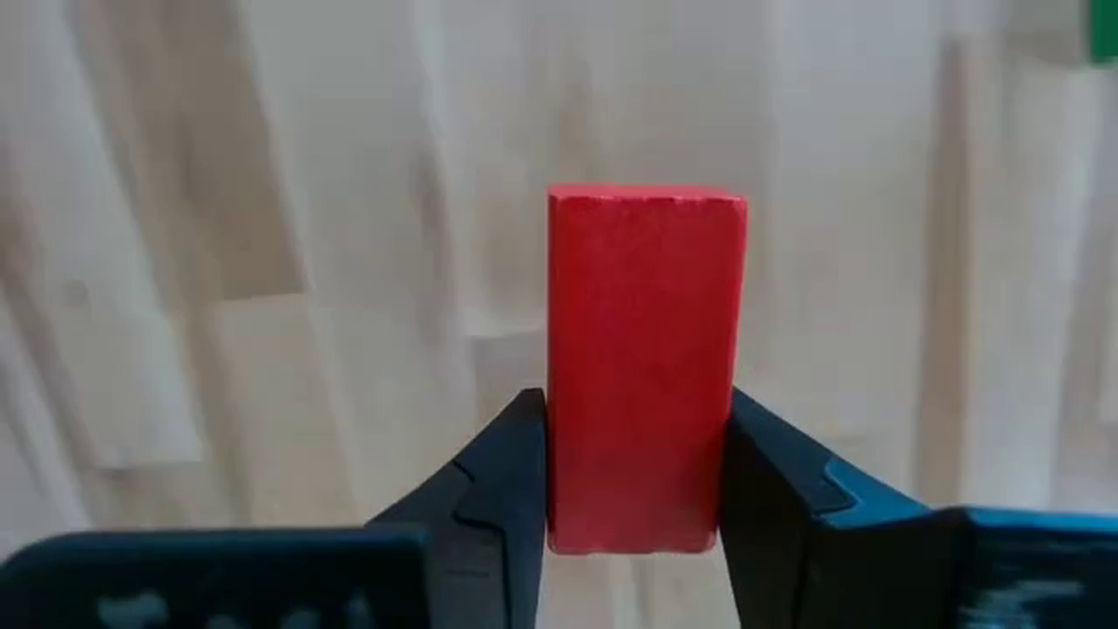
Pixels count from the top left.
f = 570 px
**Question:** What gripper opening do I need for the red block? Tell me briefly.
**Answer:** Around 28 mm across.

